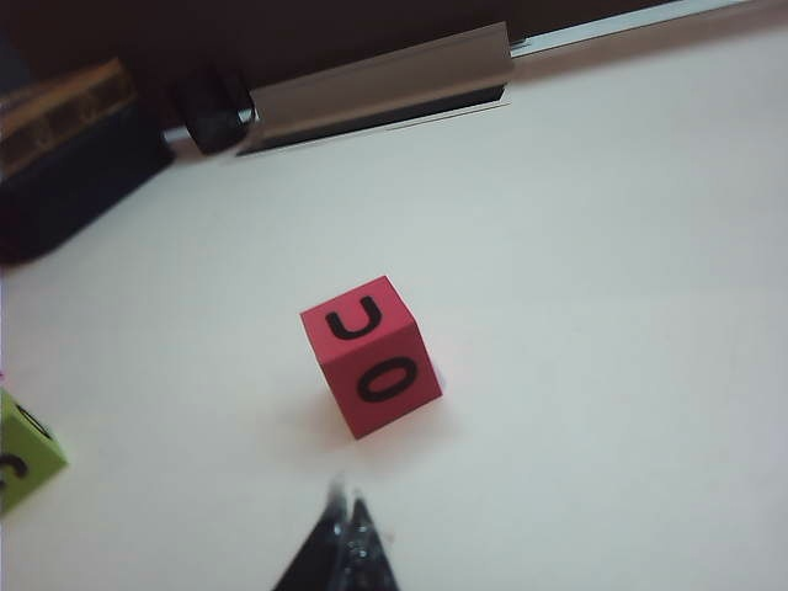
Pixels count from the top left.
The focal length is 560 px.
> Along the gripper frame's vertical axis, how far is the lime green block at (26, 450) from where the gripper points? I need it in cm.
17.2 cm down
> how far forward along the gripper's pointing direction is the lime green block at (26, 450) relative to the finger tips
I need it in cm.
16.9 cm
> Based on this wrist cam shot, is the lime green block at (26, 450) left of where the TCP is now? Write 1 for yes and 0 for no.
1
